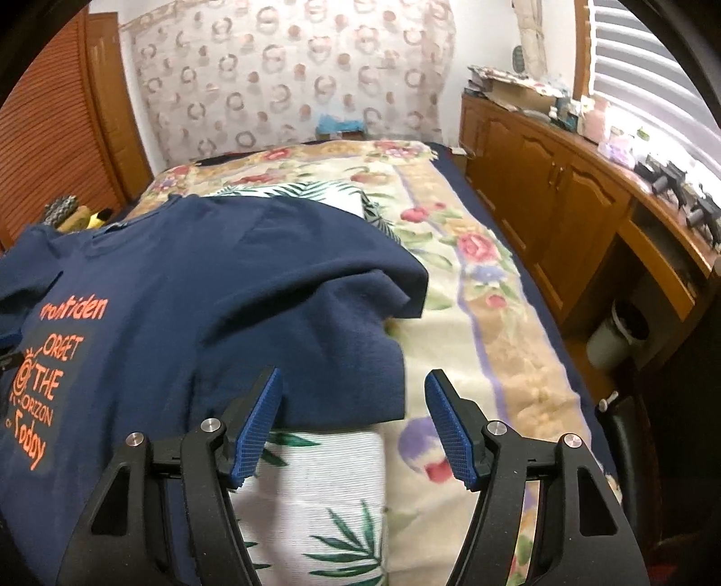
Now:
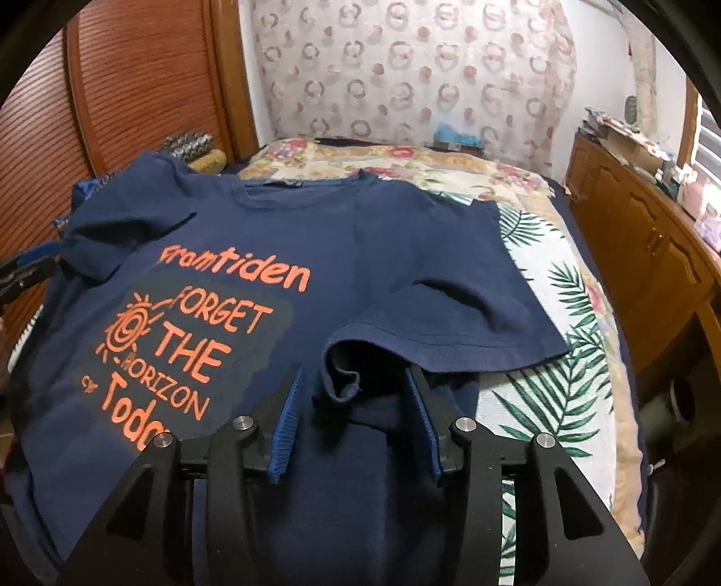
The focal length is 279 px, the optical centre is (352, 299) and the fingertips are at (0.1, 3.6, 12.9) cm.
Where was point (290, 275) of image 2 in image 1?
[97, 308]
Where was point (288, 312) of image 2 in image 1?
[91, 337]
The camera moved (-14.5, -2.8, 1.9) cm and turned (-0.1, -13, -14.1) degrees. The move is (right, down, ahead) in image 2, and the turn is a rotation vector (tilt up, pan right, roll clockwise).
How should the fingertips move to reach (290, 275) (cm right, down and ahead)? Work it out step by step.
In image 1: (97, 308)
Lens distortion: too large to triangulate
Depth by eye ≈ 21.3 cm
Right of the camera = (x − centre x) × depth ÷ focal length = (290 − 352) × 21.3 ÷ 279 = -4.7 cm
Down from the camera = (y − centre y) × depth ÷ focal length = (275 − 299) × 21.3 ÷ 279 = -1.8 cm
From the fingertips = (right, down, depth) − fingertips = (-4.7, -1.8, 21.3) − (0.1, 3.6, 12.9) = (-4.8, -5.4, 8.4) cm
Would the fingertips close on that exact spot? no
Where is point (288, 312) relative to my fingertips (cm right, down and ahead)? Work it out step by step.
In image 1: (91, 337)
Lens distortion: too large to triangulate
Depth by eye ≈ 18.7 cm
Right of the camera = (x − centre x) × depth ÷ focal length = (288 − 352) × 18.7 ÷ 279 = -4.3 cm
Down from the camera = (y − centre y) × depth ÷ focal length = (312 − 299) × 18.7 ÷ 279 = 0.9 cm
From the fingertips = (right, down, depth) − fingertips = (-4.3, 0.9, 18.7) − (0.1, 3.6, 12.9) = (-4.4, -2.7, 5.8) cm
Would the fingertips close on that exact spot? no
